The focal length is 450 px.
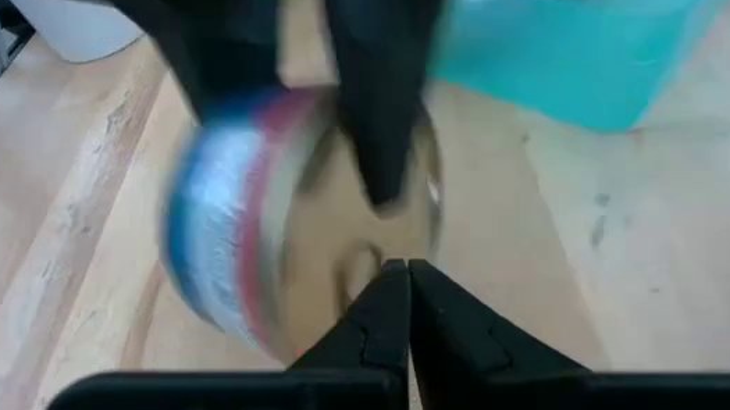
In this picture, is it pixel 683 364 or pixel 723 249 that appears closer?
pixel 683 364

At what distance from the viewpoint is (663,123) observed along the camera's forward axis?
0.713 ft

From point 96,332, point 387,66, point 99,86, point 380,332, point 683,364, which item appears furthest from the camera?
point 99,86

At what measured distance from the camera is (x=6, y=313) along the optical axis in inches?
9.00

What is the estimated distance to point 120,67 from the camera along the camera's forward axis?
0.370m

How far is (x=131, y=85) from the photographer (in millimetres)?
346

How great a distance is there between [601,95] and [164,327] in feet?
0.743

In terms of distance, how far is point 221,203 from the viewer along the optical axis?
0.348ft

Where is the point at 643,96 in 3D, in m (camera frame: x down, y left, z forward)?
(-0.048, -0.124, 0.200)

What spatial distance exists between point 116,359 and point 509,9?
0.237m

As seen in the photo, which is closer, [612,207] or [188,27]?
[188,27]

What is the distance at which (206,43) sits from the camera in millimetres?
130

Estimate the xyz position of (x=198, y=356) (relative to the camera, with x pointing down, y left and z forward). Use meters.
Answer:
(0.065, 0.072, 0.192)

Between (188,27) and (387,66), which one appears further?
(188,27)

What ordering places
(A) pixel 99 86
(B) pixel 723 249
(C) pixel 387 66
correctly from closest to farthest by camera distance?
(C) pixel 387 66, (B) pixel 723 249, (A) pixel 99 86

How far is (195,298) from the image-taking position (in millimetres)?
121

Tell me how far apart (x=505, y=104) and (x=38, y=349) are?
0.265 m

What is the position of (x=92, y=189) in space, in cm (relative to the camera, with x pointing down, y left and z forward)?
(-0.9, 16.9, 27.6)

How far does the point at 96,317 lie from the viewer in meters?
0.216

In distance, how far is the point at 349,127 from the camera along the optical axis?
10.8cm

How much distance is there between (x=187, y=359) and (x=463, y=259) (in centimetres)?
12.6

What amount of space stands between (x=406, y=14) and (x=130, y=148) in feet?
0.838

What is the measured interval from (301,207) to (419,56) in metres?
0.045
